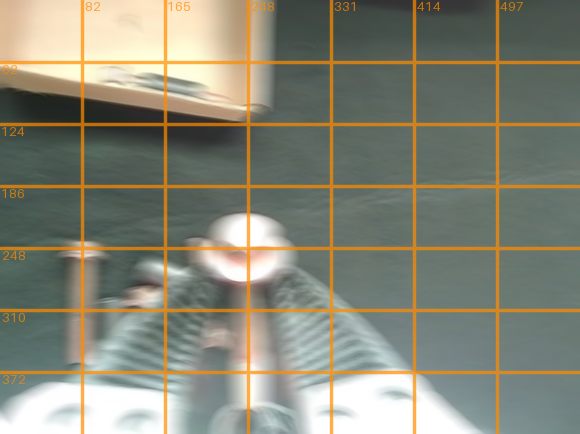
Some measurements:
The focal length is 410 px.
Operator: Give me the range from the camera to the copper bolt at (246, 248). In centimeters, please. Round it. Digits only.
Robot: 11
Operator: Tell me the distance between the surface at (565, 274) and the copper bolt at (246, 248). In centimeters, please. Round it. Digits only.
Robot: 40
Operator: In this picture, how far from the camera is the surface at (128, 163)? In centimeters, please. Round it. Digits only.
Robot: 26
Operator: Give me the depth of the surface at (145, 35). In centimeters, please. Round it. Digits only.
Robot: 26
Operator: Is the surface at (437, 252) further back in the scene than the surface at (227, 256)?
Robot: yes
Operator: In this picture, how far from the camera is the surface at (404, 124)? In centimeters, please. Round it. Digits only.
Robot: 34
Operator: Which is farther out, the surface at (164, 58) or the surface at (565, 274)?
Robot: surface at (565, 274)
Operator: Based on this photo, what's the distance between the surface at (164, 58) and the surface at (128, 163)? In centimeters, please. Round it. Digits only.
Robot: 7
